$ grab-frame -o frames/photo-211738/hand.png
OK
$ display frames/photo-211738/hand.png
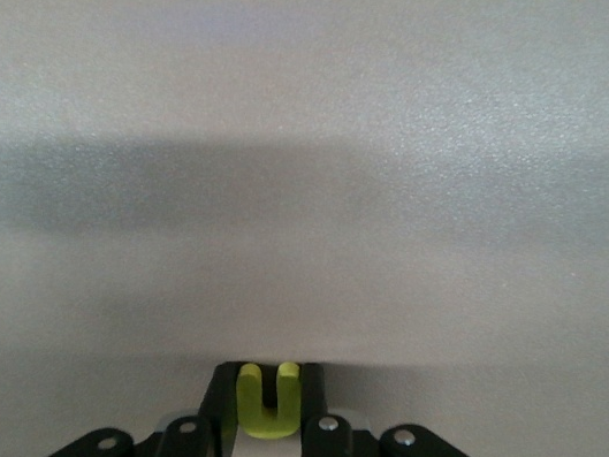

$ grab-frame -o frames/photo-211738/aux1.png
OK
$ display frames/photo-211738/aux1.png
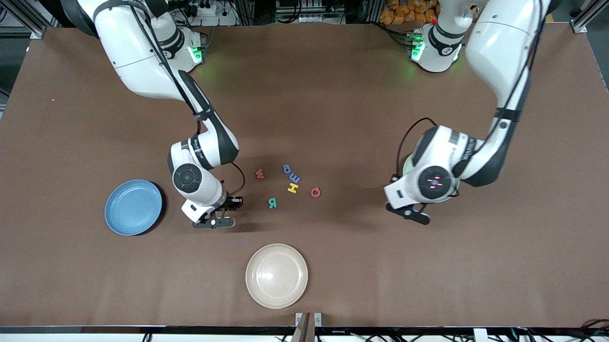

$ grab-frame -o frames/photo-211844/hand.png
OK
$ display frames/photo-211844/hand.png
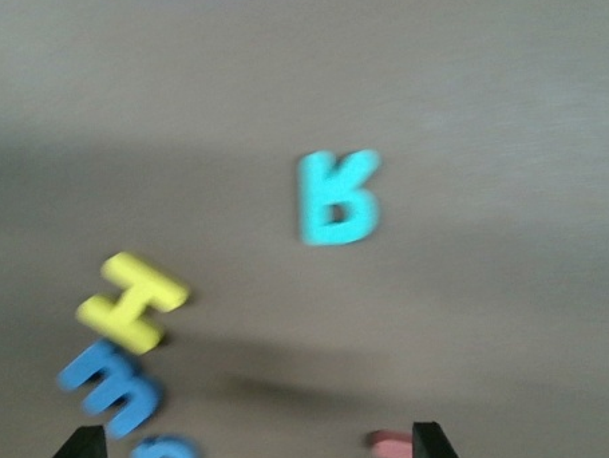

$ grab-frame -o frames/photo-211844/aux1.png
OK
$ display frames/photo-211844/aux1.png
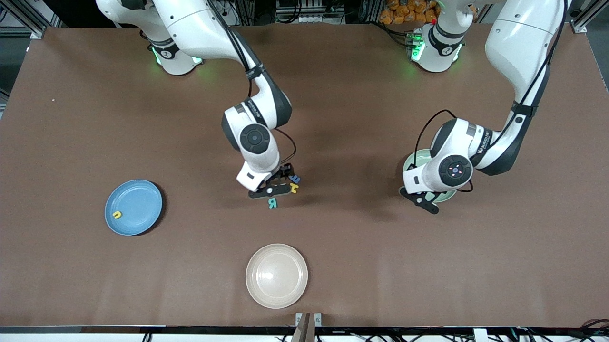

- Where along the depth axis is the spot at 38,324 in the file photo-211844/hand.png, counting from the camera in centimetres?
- 20.6cm
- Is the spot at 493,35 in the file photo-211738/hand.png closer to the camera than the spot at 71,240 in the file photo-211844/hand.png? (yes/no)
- Yes
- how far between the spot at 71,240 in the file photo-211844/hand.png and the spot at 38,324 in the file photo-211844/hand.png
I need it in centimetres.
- 3.8cm
